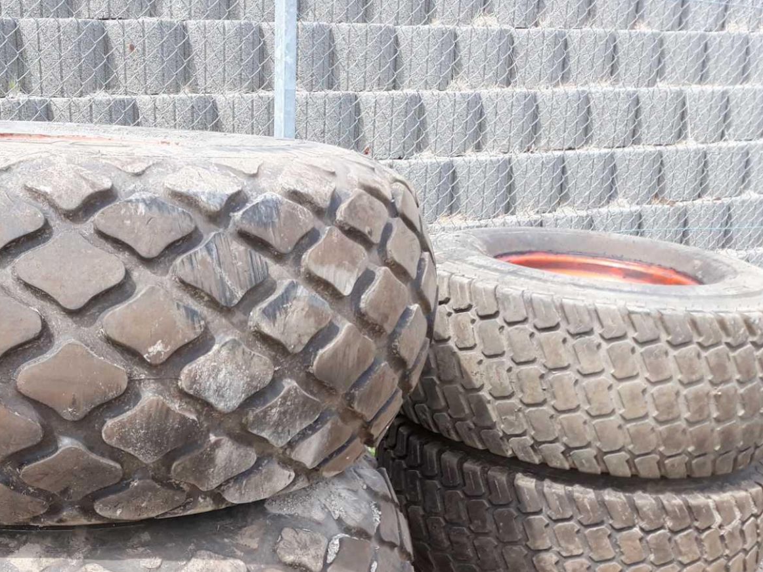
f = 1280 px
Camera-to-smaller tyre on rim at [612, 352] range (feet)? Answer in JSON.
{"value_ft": 11.0}
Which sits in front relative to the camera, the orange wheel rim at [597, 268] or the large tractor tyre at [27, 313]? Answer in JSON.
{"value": "large tractor tyre"}
